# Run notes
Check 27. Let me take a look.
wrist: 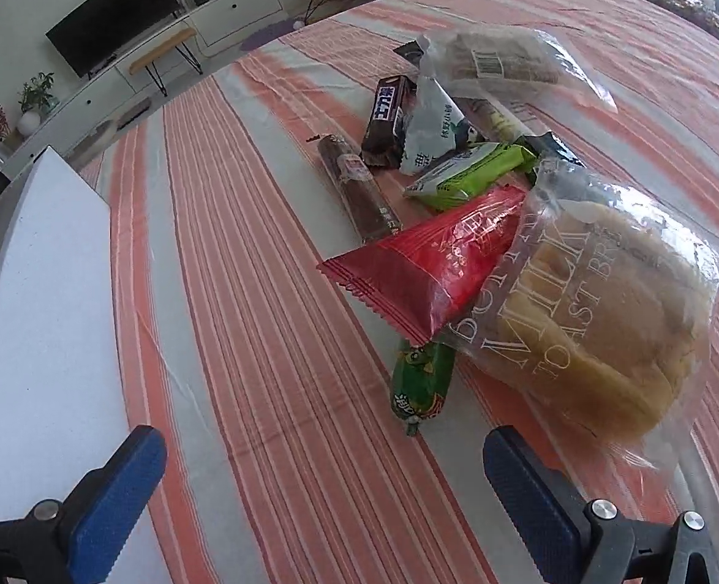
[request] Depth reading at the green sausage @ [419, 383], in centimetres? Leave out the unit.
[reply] 13.5
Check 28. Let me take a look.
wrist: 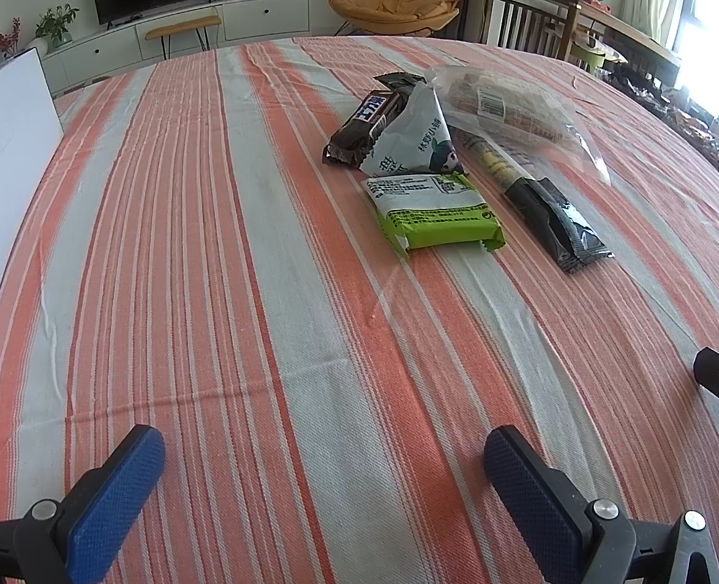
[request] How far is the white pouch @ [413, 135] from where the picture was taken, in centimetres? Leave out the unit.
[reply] 18.6
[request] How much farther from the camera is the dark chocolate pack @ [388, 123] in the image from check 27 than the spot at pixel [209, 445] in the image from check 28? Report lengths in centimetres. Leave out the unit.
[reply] 12.3
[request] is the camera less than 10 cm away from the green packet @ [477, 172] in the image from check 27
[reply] Nope.
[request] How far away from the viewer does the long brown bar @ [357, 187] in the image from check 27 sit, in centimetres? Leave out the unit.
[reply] 20.5
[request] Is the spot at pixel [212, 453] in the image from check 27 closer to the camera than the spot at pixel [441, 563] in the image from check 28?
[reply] Nope.
